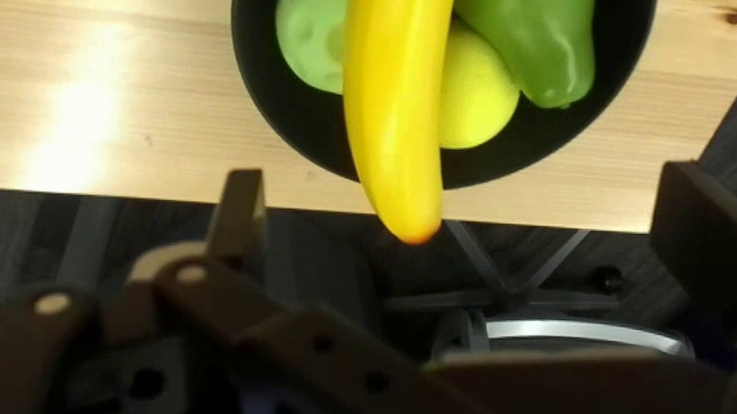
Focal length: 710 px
the banana located at 400,45 or the yellow toy located at 477,92 nearer to camera
(a) the yellow toy (b) the banana
(b) the banana
The point at 425,316 is how far from the camera?
(a) 165 centimeters (b) 347 centimeters (c) 37 centimeters (d) 79 centimeters
(a) 165 centimeters
Using depth, how far is the banana located at 400,45 from the yellow toy located at 477,92?
(a) 17 centimeters (b) 11 centimeters (c) 7 centimeters
(c) 7 centimeters
Is the point at 698,78 in excess of 20 centimeters from the lens?
(a) Yes (b) No
(a) Yes
Say the depth of the point at 490,75.
(a) 30 centimeters (b) 63 centimeters
(a) 30 centimeters
Depth to the point at 81,228, please.
(a) 27 centimeters (b) 12 centimeters (c) 58 centimeters (d) 124 centimeters
(d) 124 centimeters
